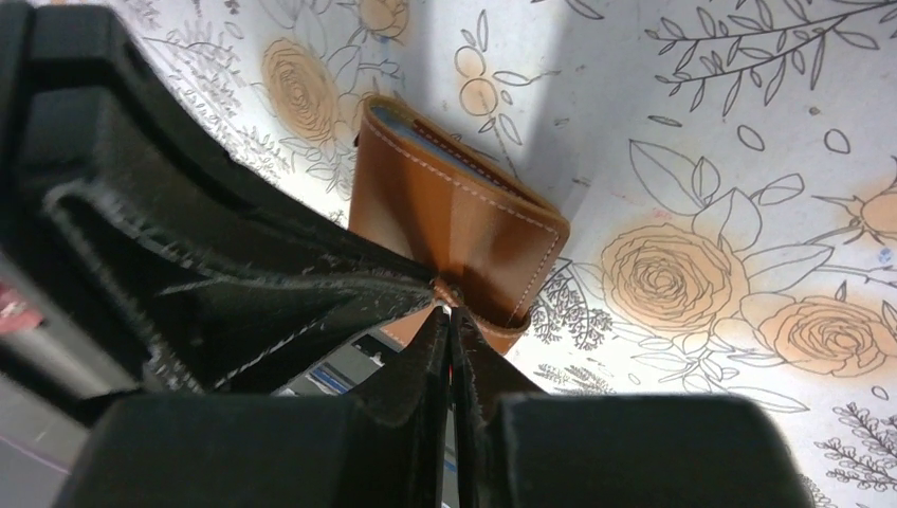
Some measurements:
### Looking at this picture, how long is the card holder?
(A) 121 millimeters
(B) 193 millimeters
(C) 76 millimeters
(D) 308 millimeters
C

